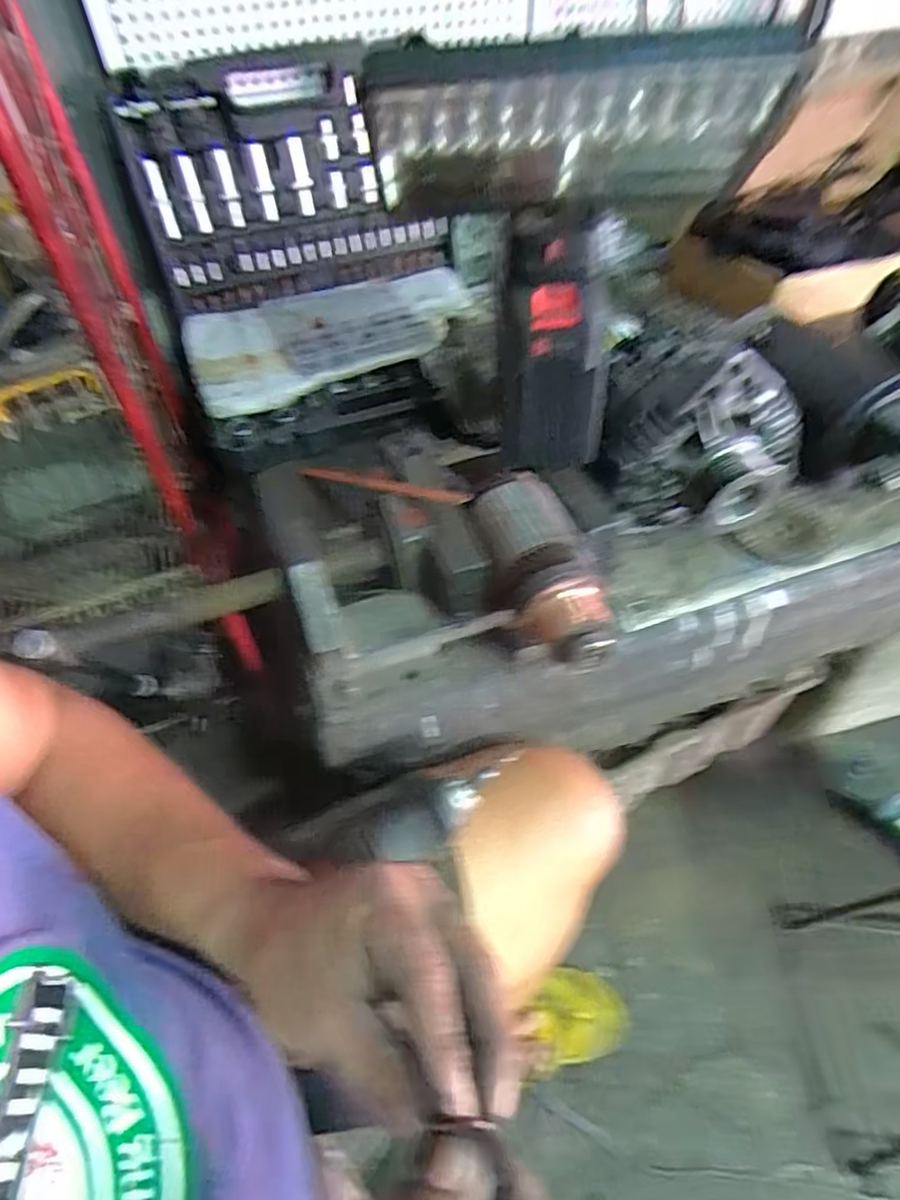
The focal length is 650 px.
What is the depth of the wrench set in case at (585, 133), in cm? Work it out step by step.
Endpoints: (362, 85), (806, 63)
Real size: about 24.1 cm
Size in pixels = sqrt((806 - 362)^2 + (85 - 63)^2) = 445 px
Distance = focal length * real size / size in pixels = 650 * 24.1 / 445 = 35.2 cm
